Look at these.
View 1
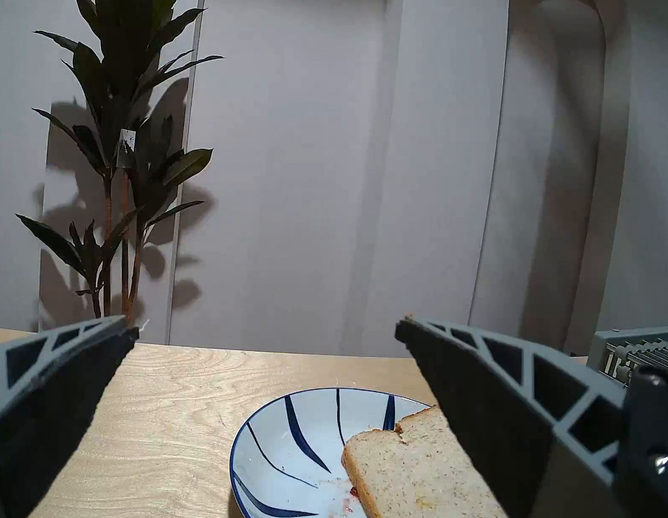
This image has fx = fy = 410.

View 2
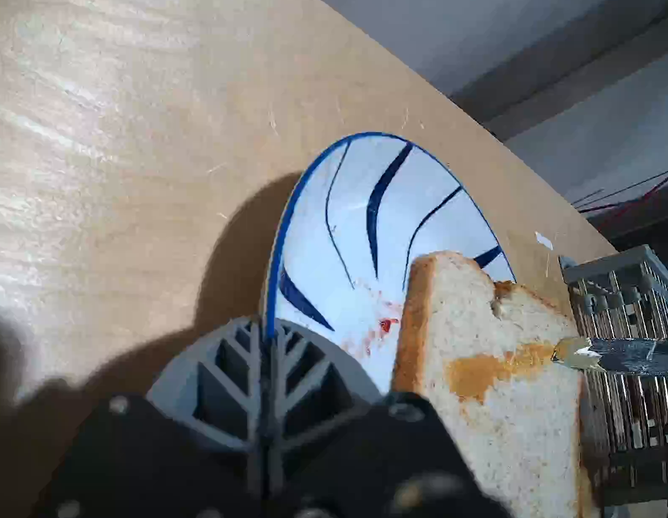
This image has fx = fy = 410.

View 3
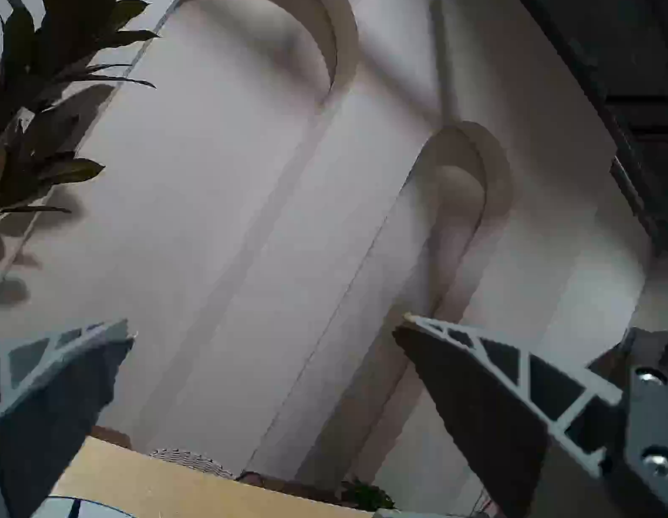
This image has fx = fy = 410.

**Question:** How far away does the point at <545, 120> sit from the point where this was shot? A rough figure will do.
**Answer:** 2.5 metres, roughly.

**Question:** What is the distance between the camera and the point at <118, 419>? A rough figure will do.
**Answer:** 1.7 metres or so.

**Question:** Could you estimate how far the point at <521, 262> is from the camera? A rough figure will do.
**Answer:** Close to 2.6 metres.

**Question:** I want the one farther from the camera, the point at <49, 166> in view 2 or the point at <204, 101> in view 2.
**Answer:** The point at <204, 101> in view 2, it's more distant.

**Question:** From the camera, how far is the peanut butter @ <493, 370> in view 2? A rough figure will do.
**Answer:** I'd say 0.2 metres.

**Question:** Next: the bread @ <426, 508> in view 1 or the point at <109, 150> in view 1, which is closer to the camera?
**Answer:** The bread @ <426, 508> in view 1 is closest.

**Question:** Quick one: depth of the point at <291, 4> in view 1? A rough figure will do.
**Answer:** Estimated at 1.6 metres.

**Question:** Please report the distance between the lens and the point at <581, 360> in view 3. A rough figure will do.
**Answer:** Maybe 3.7 metres.

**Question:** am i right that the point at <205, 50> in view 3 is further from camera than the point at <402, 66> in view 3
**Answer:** no

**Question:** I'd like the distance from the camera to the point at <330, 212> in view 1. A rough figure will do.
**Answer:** Roughly 1.8 metres from the viewpoint.

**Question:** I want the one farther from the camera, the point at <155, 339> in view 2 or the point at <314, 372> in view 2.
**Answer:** The point at <155, 339> in view 2 is deeper.

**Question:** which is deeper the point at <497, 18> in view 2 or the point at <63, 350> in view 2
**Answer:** My answer is the point at <497, 18> in view 2.

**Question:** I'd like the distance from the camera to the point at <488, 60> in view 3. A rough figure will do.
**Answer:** Around 2.1 metres.

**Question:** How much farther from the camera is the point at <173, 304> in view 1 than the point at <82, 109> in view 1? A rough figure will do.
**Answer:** About 0.4 metres further away.

